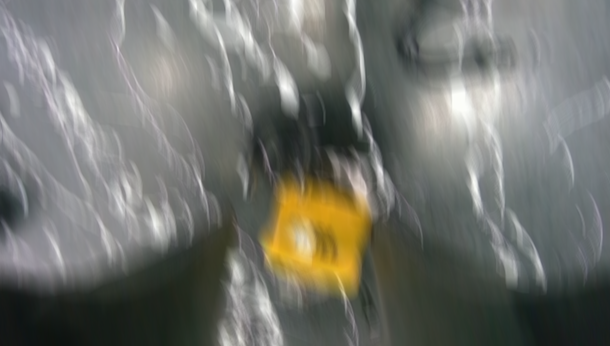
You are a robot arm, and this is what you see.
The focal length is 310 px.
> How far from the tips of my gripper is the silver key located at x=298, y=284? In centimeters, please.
4.9
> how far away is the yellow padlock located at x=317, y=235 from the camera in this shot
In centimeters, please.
14.3
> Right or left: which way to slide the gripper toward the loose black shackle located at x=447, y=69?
right
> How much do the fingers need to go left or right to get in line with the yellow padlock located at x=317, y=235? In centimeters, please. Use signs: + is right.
1.3
